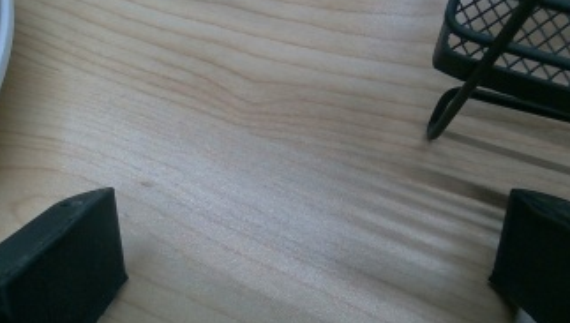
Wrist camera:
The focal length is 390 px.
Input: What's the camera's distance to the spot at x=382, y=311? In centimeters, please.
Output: 9.1 cm.
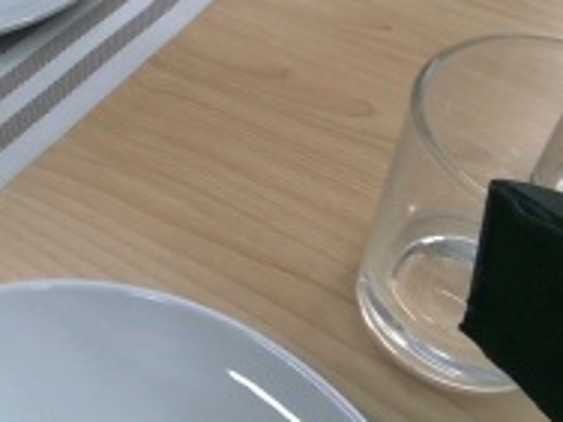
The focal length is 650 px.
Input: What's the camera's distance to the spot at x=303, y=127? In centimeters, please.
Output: 28.5 cm.
